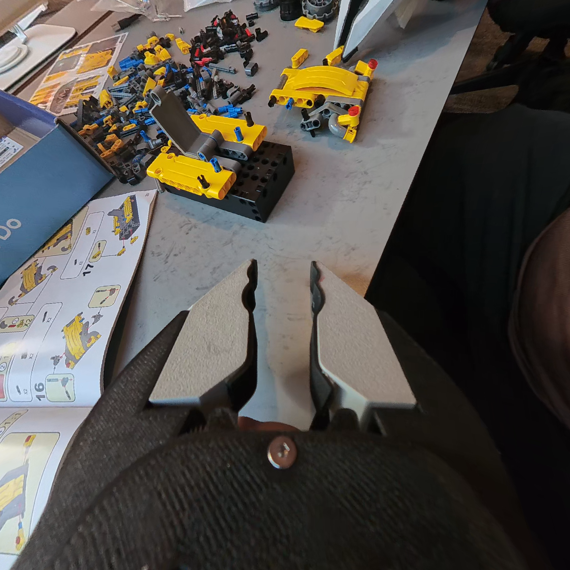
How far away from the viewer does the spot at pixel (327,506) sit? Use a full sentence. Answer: The distance between the lens and the spot at pixel (327,506) is 4.3 cm.
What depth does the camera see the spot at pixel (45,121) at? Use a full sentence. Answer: From the viewpoint of this photo, the spot at pixel (45,121) is 20.5 cm away.
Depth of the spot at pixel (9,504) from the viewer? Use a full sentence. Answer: The spot at pixel (9,504) appears at a camera distance of 12.3 cm.
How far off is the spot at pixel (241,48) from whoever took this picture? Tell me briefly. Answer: The depth of the spot at pixel (241,48) is 28.8 cm.
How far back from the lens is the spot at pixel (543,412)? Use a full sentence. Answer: The camera is separated from the spot at pixel (543,412) by 19.5 cm.
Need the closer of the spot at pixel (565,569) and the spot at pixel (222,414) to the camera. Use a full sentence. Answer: Of the spot at pixel (565,569) and the spot at pixel (222,414), nearest the camera position is the spot at pixel (222,414).
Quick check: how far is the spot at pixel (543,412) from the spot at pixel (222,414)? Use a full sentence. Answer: The segment joining the spot at pixel (543,412) and the spot at pixel (222,414) has a length of 27.3 cm.
